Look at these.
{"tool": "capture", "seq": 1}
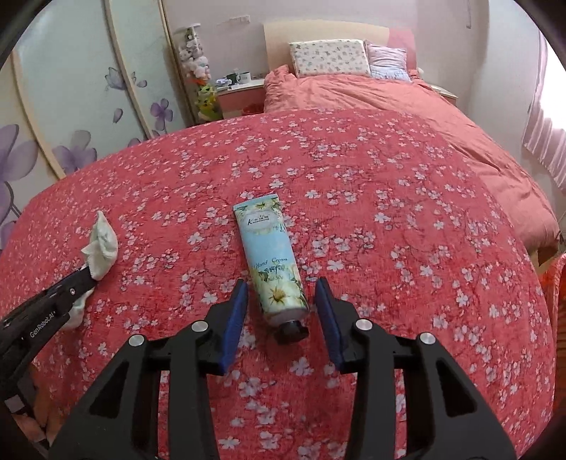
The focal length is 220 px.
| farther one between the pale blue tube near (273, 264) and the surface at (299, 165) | surface at (299, 165) |
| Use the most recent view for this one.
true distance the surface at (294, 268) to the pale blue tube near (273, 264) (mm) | 12 |
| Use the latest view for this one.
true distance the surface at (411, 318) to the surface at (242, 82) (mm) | 2056 |
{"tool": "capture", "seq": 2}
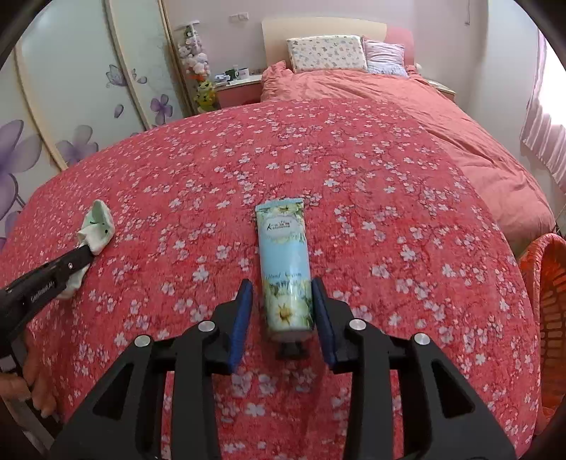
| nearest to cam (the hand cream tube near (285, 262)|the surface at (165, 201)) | hand cream tube near (285, 262) |
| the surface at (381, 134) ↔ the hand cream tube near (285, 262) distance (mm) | 218 |
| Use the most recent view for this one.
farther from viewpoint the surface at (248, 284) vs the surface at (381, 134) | surface at (381, 134) |
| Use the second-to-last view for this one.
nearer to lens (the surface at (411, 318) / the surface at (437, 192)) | surface at (411, 318) |
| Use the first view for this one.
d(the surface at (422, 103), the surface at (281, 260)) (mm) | 1550 |
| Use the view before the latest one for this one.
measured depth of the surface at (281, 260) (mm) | 120 |
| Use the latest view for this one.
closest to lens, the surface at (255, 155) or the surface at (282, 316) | surface at (282, 316) |
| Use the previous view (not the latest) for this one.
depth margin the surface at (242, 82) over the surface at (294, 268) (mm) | 1465 |
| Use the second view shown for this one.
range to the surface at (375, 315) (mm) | 112 |
